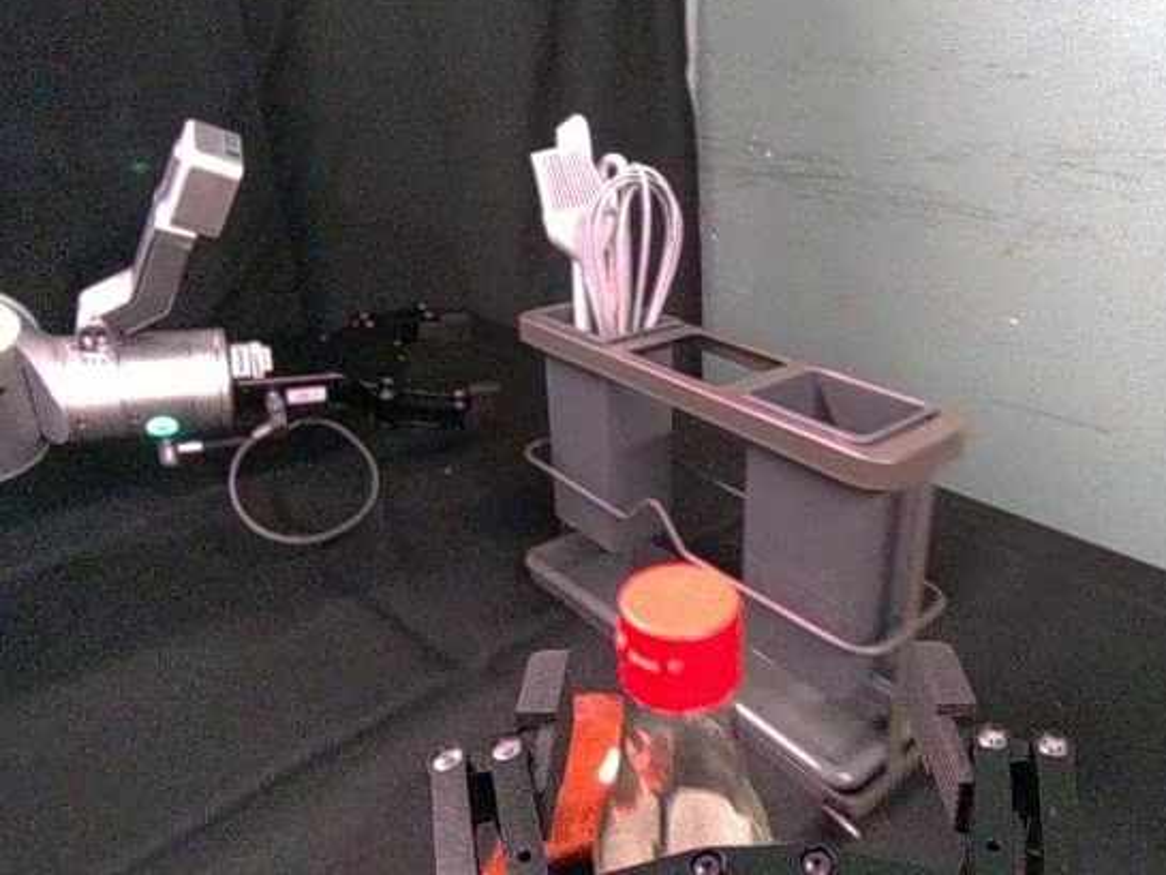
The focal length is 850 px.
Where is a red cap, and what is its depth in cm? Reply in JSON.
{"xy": [677, 640], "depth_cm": 18.6}
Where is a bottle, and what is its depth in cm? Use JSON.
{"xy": [681, 794], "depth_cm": 20.0}
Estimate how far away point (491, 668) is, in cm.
43.2
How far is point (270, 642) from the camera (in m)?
0.450
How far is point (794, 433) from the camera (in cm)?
31.4
